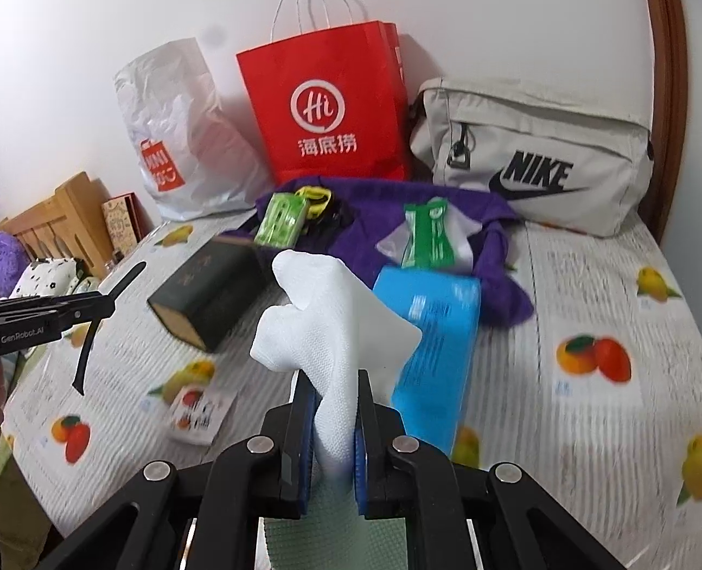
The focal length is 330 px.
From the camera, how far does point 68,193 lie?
0.711 meters

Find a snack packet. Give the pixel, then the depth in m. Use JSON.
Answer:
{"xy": [200, 414], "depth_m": 0.260}

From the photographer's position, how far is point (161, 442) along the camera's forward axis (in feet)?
0.801

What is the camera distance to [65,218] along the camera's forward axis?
2.742ft

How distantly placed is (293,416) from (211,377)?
0.250m

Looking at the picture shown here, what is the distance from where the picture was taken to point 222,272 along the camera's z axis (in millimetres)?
325

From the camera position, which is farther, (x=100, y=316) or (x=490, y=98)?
(x=490, y=98)

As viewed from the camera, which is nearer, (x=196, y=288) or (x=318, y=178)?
(x=196, y=288)

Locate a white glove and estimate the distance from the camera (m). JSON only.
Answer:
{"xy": [325, 316], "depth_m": 0.117}

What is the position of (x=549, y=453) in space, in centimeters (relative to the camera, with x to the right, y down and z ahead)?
(14.9, 12.2, 19.3)

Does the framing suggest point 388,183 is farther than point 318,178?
No

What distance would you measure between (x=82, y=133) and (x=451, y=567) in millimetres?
1194

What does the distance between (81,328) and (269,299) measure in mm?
323

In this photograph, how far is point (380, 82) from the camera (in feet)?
1.331

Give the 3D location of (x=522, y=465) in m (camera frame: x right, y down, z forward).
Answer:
(0.126, 0.128, 0.192)

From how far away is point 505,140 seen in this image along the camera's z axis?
367mm

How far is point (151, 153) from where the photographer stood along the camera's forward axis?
1.521 ft

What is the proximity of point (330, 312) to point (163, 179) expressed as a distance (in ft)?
1.760

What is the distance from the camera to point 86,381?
30.9 cm
